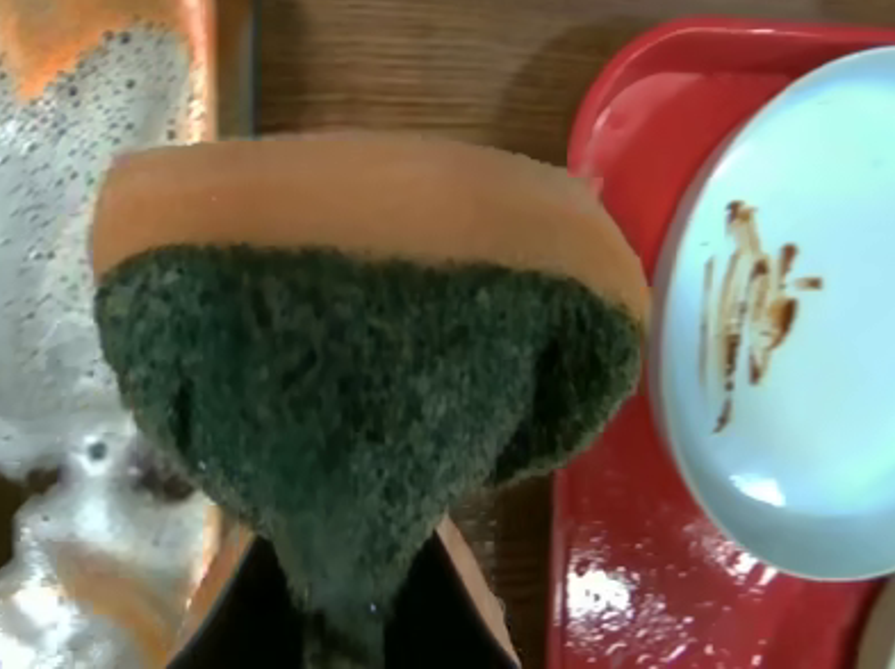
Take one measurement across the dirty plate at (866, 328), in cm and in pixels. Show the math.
Real span ≈ 18.4 cm
Edges: (863, 53), (863, 576)
Span in pixels = 576 - 53 = 523 px
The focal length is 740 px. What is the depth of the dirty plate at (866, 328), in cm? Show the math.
Depth = focal length · real span / span in pixels = 740 · 18.4 / 523 = 26.0 cm
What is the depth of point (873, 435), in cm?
27.8
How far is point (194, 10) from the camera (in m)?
0.192
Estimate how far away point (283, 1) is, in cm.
20.9
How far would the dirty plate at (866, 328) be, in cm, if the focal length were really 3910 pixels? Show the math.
Depth = focal length · real span / span in pixels = 3910 · 18.4 / 523 = 137.6 cm
